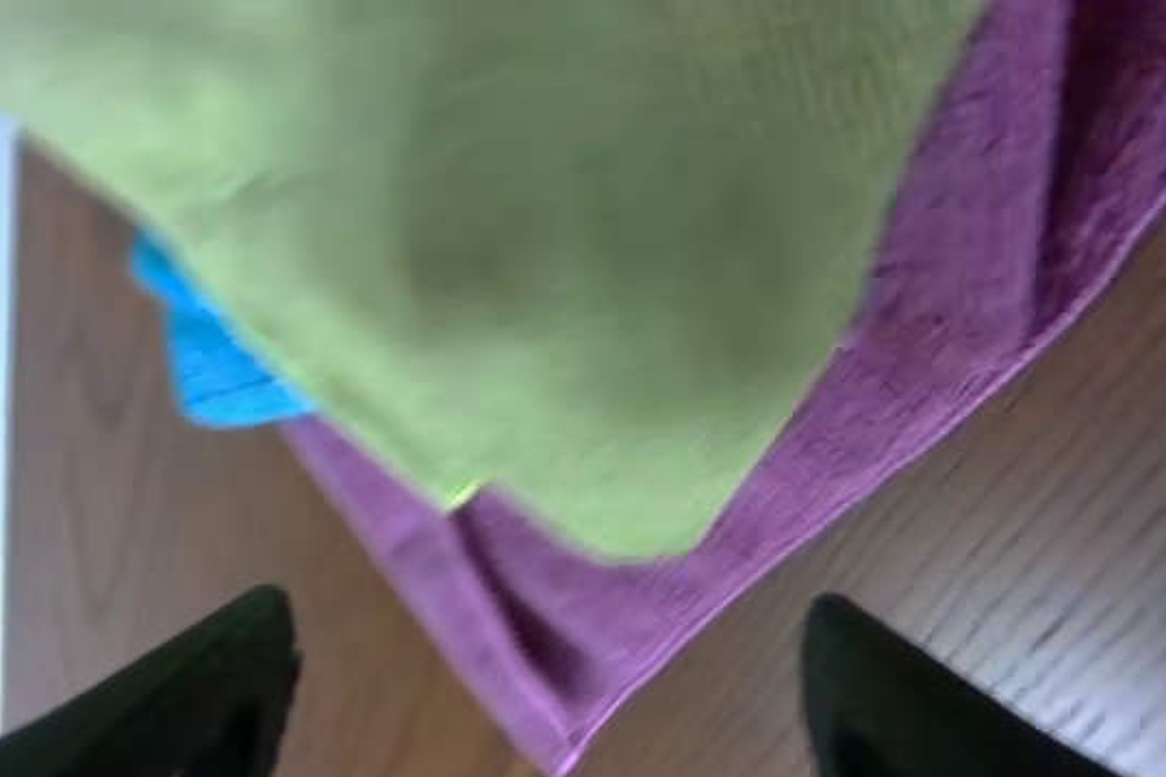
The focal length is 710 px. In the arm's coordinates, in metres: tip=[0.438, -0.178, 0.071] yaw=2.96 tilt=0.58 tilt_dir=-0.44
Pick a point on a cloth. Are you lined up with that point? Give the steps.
Cloth: pixel (1093, 100)
Spot straight below the gripper: (675, 516)
Gap right in the picture ≈ 0.052 m
Gap up in the picture ≈ 0.073 m
Picture right, in the arm's axes = (cos(yaw), sin(yaw)) = (cos(2.96), sin(2.96)) = (-0.984, 0.181)
Picture up, in the arm's axes = (-sin(yaw), cos(yaw)) = (-0.181, -0.984)
Move = gap right * picture right + gap up * picture up = 0.052 * (-0.984, 0.181) + 0.073 * (-0.181, -0.984) = (-0.064, -0.062) m
Goal = tip + move = (0.438, -0.178) + (-0.064, -0.062) = (0.374, -0.240) m
Distance to move = sqrt((-0.064)^2 + (-0.062)^2) = 0.089 m
Lined up (within 0.02 m)? 0.089 >= 0.02, so no
